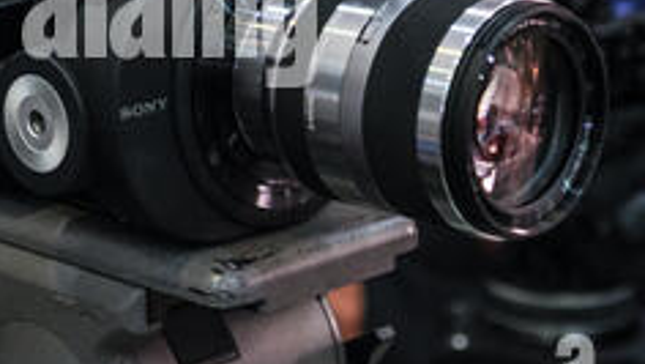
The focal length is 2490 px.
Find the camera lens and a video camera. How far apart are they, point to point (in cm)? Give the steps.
Camera lens: pixel (441, 105), depth ~ 66.3 cm
Video camera: pixel (228, 20), depth ~ 70.0 cm
Offset across the image ~ 6.0 cm
Depth offset = 70.0 - 66.3 = 3.7 cm
Straight-line distance = sqrt(offset across the image**2 + depth offset**2) = sqrt(6.0**2 + 3.7**2) = 7.0 cm
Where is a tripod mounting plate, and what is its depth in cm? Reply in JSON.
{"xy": [189, 264], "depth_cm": 69.6}
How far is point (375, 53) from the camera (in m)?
0.680
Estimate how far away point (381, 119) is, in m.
0.672
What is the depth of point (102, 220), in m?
0.721
